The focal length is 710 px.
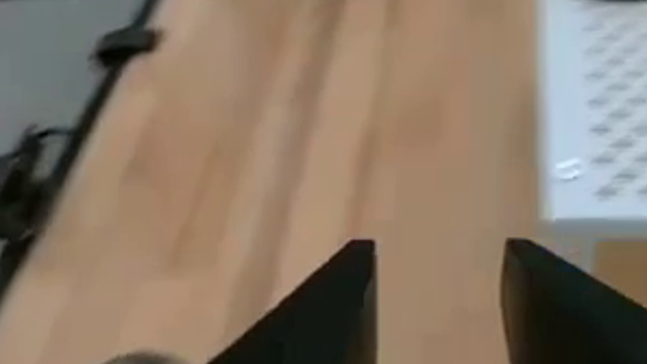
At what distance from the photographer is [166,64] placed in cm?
61.8

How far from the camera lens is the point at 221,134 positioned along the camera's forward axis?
54.6 cm

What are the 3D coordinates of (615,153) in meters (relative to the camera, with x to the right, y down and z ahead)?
(0.116, -0.011, 0.275)

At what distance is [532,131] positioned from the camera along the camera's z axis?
0.470 meters

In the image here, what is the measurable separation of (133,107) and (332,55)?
168mm

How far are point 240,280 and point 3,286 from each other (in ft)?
0.563

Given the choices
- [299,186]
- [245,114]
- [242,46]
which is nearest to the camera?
[299,186]

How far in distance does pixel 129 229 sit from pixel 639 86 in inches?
13.73

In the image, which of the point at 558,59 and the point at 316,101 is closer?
the point at 558,59

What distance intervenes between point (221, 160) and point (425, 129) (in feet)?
0.494

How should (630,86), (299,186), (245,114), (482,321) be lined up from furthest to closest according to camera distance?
(245,114)
(299,186)
(482,321)
(630,86)

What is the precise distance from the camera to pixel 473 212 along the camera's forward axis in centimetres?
44.2

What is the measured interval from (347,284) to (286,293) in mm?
355

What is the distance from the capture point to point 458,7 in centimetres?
57.2

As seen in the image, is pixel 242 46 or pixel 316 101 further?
pixel 242 46

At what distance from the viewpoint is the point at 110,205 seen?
0.524m

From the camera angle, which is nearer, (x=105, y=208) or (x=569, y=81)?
(x=569, y=81)

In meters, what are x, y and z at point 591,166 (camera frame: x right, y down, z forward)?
(0.106, -0.006, 0.274)

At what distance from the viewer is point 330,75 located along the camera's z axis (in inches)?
21.98

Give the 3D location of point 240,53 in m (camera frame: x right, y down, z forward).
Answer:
(-0.069, -0.109, 0.603)

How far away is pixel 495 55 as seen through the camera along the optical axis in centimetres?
52.6

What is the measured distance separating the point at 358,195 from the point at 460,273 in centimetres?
9.3

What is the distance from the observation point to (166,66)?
2.020 ft
